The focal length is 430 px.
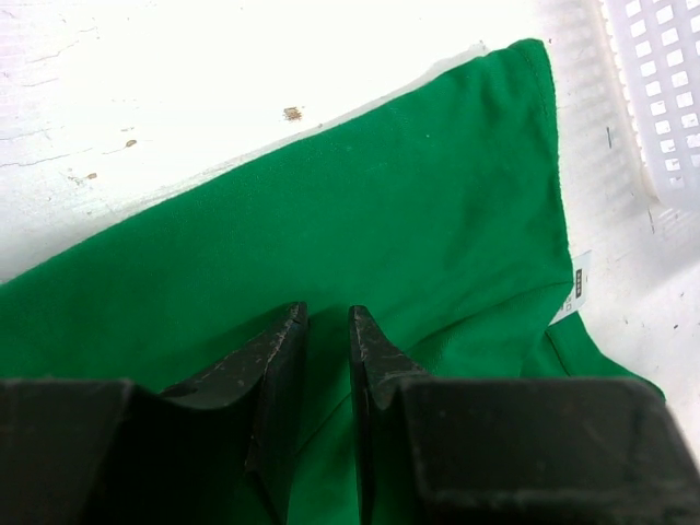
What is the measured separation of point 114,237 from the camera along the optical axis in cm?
12.8

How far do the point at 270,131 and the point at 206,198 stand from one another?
34 mm

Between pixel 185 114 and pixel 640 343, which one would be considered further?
pixel 640 343

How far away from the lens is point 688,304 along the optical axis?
27.2cm

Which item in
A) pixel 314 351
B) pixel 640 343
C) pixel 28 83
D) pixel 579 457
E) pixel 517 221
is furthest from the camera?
pixel 640 343

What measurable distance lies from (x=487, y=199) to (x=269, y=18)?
0.394ft

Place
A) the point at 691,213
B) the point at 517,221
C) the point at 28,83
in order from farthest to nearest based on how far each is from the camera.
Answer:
the point at 691,213 > the point at 517,221 > the point at 28,83

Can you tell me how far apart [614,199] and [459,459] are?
26.1cm

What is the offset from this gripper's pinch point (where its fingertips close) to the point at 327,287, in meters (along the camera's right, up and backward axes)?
(0.000, 0.009, -0.017)

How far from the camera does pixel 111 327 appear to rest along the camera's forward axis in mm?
131

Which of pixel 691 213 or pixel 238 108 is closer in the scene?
pixel 238 108

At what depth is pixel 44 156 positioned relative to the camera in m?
0.122

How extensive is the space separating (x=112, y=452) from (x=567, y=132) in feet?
0.823

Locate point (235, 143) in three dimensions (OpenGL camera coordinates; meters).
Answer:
(-0.036, 0.042, -0.147)

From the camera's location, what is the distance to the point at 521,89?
0.206 m

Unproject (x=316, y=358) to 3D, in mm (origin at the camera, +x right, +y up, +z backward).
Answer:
(-6, -20, -95)

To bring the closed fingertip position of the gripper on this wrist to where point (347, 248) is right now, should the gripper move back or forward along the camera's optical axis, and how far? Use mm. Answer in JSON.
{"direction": "forward", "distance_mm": 20}

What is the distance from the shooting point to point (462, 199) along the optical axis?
0.196 metres

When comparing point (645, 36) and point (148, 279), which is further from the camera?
point (645, 36)

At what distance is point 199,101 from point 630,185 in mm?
241

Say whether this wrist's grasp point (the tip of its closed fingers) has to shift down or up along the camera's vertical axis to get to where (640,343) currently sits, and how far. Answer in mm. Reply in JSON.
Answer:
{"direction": "down", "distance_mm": 28}

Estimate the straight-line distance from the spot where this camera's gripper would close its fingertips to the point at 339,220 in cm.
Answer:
3.9

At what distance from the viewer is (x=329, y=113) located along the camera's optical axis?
0.163 m

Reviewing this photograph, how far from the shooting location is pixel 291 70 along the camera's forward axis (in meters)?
0.157

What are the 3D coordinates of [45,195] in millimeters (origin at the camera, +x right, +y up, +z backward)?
(-85, 20, -122)

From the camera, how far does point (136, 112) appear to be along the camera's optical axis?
13.3 cm

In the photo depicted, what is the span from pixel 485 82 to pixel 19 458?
0.212m
